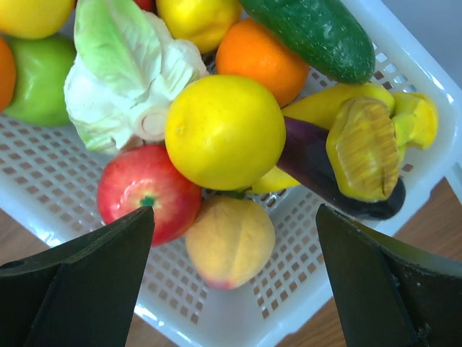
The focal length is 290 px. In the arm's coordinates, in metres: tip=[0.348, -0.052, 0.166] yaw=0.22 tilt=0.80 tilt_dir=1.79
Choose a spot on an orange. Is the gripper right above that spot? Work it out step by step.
Orange: at (250, 53)
Going straight down, the gripper lands at: (235, 188)
Error right in the image ≈ 0.012 m
Error up in the image ≈ 0.103 m
Image right, in the arm's axes = (cos(yaw), sin(yaw)) = (cos(0.22), sin(0.22)) = (0.976, 0.218)
Image up, in the arm's axes = (-sin(yaw), cos(yaw)) = (-0.218, 0.976)
Move = error right × image right + error up × image up = 0.012 × (0.976, 0.218) + 0.103 × (-0.218, 0.976) = (-0.011, 0.103) m
Goal = tip + move = (0.348, -0.052) + (-0.011, 0.103) = (0.337, 0.051) m
Distance to move = √((-0.011)² + 0.103²) = 0.104 m
Lined up (within 0.02 m)? 0.104 ≥ 0.02, so no
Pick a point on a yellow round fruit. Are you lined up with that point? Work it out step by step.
Yellow round fruit: at (225, 128)
Going straight down, the gripper lands at: (235, 188)
Error right in the image ≈ -0.005 m
Error up in the image ≈ 0.044 m
Image right, in the arm's axes = (cos(yaw), sin(yaw)) = (cos(0.22), sin(0.22)) = (0.976, 0.218)
Image up, in the arm's axes = (-sin(yaw), cos(yaw)) = (-0.218, 0.976)
Move = error right × image right + error up × image up = -0.005 × (0.976, 0.218) + 0.044 × (-0.218, 0.976) = (-0.014, 0.042) m
Goal = tip + move = (0.348, -0.052) + (-0.014, 0.042) = (0.334, -0.010) m
Distance to move = √((-0.014)² + 0.042²) = 0.044 m
Lined up (within 0.02 m)? 0.044 ≥ 0.02, so no
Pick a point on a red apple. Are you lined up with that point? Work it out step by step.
Red apple: at (141, 177)
Going straight down, the gripper lands at: (235, 188)
Error right in the image ≈ -0.062 m
Error up in the image ≈ 0.014 m
Image right, in the arm's axes = (cos(yaw), sin(yaw)) = (cos(0.22), sin(0.22)) = (0.976, 0.218)
Image up, in the arm's axes = (-sin(yaw), cos(yaw)) = (-0.218, 0.976)
Move = error right × image right + error up × image up = -0.062 × (0.976, 0.218) + 0.014 × (-0.218, 0.976) = (-0.064, 0.000) m
Goal = tip + move = (0.348, -0.052) + (-0.064, 0.000) = (0.284, -0.052) m
Distance to move = √((-0.064)² + 0.000²) = 0.064 m
Lined up (within 0.02 m)? 0.064 ≥ 0.02, so no
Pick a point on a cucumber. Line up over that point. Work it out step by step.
Cucumber: at (320, 29)
Going straight down, the gripper lands at: (235, 188)
Error right in the image ≈ 0.051 m
Error up in the image ≈ 0.105 m
Image right, in the arm's axes = (cos(yaw), sin(yaw)) = (cos(0.22), sin(0.22)) = (0.976, 0.218)
Image up, in the arm's axes = (-sin(yaw), cos(yaw)) = (-0.218, 0.976)
Move = error right × image right + error up × image up = 0.051 × (0.976, 0.218) + 0.105 × (-0.218, 0.976) = (0.027, 0.114) m
Goal = tip + move = (0.348, -0.052) + (0.027, 0.114) = (0.375, 0.062) m
Distance to move = √(0.027² + 0.114²) = 0.117 m
Lined up already (within 0.02 m)? 0.117 ≥ 0.02, so no
